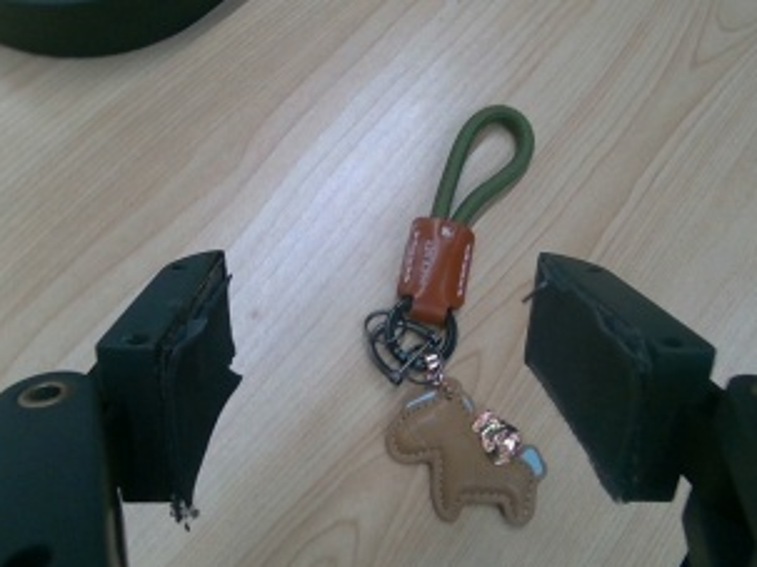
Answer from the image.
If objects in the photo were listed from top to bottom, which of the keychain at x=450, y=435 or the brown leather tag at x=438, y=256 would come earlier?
the brown leather tag

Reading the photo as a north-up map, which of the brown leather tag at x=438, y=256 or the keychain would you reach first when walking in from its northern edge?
the brown leather tag

